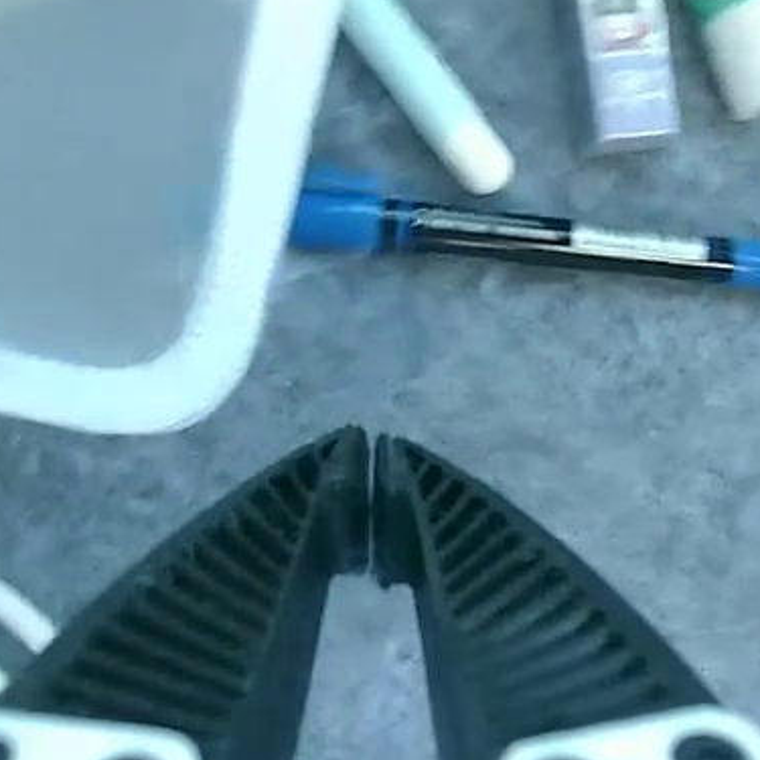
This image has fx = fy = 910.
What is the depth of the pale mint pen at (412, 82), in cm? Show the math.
True size: about 1.3 cm
Opposite edges: (394, 97), (443, 60)
Size in pixels = sqrt((443 - 394)^2 + (97 - 60)^2) = 61 px
Distance from the camera = focal length * true size / size in pixels = 910 * 1.3 / 61 = 19.4 cm
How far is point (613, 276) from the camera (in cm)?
20.0
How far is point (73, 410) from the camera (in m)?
0.15
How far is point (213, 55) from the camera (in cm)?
19.4
